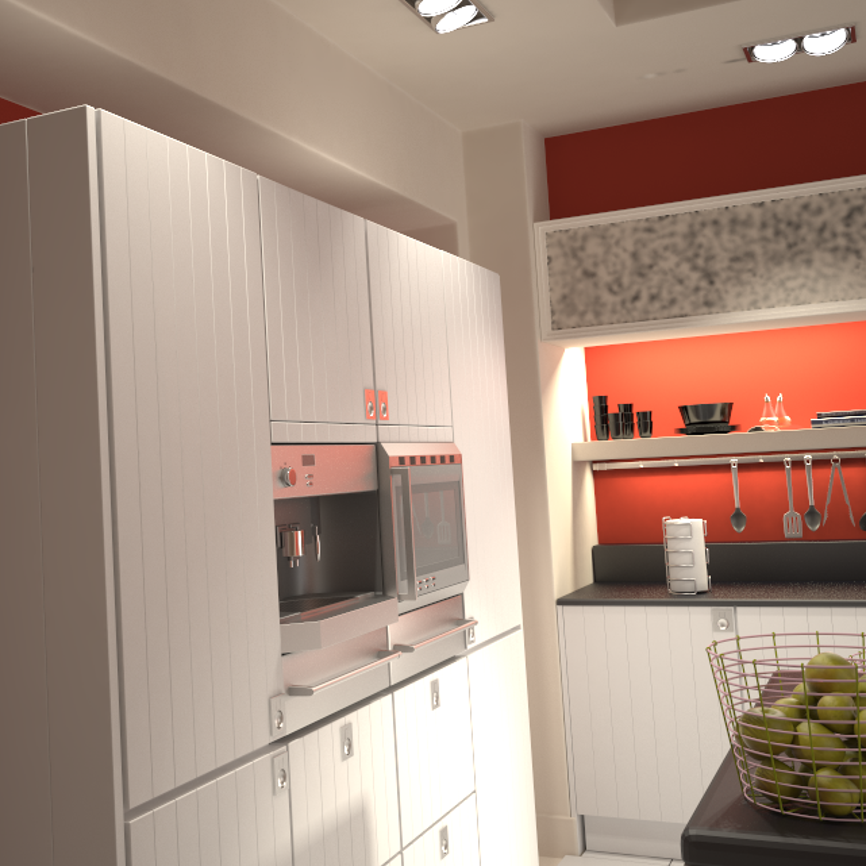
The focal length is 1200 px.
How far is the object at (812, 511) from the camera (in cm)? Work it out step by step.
Opposite edges: (811, 456), (811, 530)
Real size ≈ 32.2 cm
Size in pixels = 530 - 456 = 74 px
Distance from the camera = focal length · real size / size in pixels = 1200 · 32.2 / 74 = 522.2 cm
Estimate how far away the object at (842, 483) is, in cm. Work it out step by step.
Opposite edges: (834, 454), (851, 526)
Real size ≈ 31.5 cm
Size in pixels = √((851 - 834)² + (526 - 454)²) = 74 px
Distance from the camera = focal length · real size / size in pixels = 1200 · 31.5 / 74 = 510.8 cm
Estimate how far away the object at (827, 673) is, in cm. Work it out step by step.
Opposite edges: (803, 673), (857, 673)
Real size ≈ 8.4 cm
Size in pixels = 857 - 803 = 54 px
Distance from the camera = focal length · real size / size in pixels = 1200 · 8.4 / 54 = 186.7 cm
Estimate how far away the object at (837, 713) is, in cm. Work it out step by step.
Opposite edges: (838, 692), (839, 734)
Real size ≈ 6.4 cm
Size in pixels = √((839 - 838)² + (734 - 692)²) = 42 px
Distance from the camera = focal length · real size / size in pixels = 1200 · 6.4 / 42 = 182.9 cm
